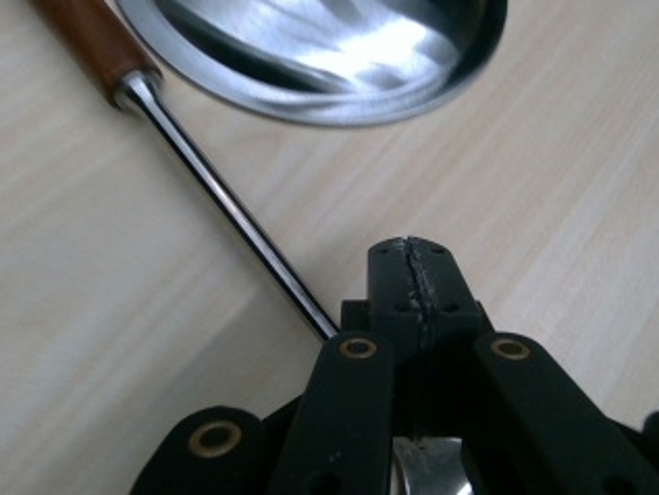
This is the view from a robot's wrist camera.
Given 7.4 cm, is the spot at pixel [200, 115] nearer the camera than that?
No
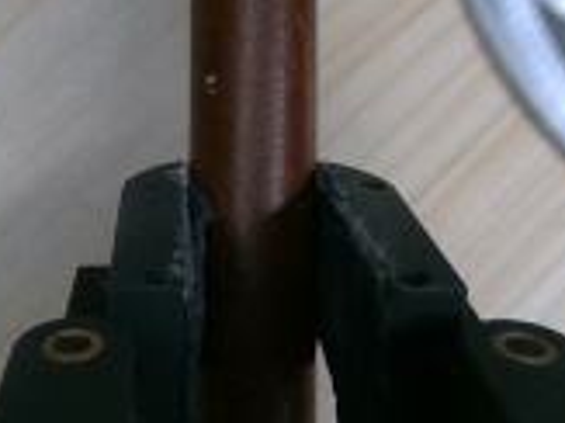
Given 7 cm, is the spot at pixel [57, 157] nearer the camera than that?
No
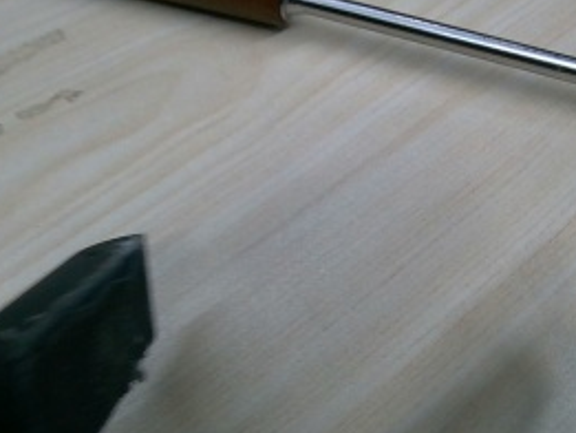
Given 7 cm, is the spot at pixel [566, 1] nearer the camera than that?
No
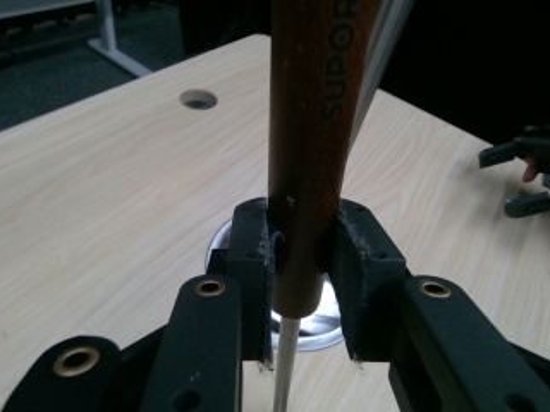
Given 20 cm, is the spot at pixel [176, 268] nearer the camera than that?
No
